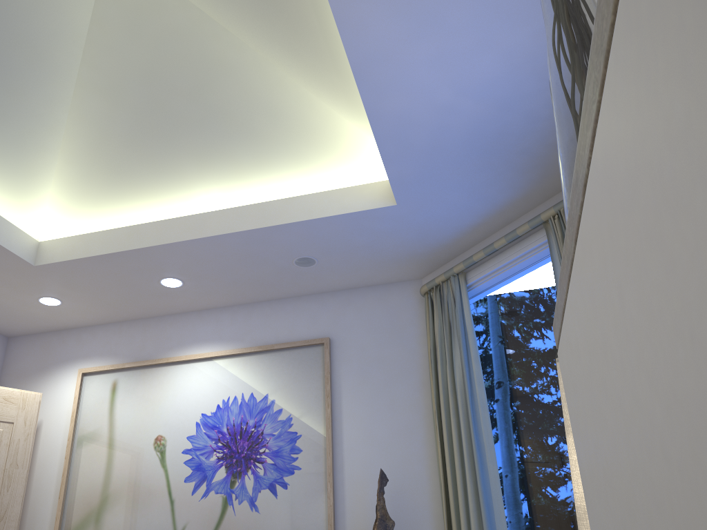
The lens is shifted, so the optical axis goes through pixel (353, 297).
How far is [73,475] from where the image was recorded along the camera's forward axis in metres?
3.67

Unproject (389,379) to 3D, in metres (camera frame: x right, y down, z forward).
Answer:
(0.20, 0.46, 3.44)

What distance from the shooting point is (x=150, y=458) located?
11.8 ft

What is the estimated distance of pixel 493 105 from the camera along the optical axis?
231cm

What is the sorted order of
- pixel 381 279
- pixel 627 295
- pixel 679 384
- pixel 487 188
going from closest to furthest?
1. pixel 679 384
2. pixel 627 295
3. pixel 487 188
4. pixel 381 279

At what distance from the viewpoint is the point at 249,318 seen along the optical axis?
3816 millimetres

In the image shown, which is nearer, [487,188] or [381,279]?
[487,188]

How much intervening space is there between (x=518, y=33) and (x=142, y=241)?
210 cm

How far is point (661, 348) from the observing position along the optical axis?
0.24 metres

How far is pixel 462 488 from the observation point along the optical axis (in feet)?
9.51

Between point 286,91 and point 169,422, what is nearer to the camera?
point 286,91

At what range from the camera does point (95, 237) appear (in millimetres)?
3277

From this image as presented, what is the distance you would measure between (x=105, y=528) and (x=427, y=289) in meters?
2.28

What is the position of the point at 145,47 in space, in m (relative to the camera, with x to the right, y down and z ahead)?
(-0.96, -1.16, 2.83)

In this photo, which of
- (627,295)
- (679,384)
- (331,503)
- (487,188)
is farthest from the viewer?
(331,503)

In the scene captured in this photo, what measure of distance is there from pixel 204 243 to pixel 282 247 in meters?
0.40

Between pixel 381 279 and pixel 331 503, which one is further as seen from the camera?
pixel 381 279

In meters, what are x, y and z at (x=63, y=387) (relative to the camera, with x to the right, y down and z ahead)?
(-1.88, 0.58, 3.95)

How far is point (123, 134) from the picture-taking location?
121 inches

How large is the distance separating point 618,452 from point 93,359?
4.07 m

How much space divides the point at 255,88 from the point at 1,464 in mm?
2573

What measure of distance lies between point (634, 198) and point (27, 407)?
4105 mm

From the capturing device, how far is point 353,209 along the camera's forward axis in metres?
2.95
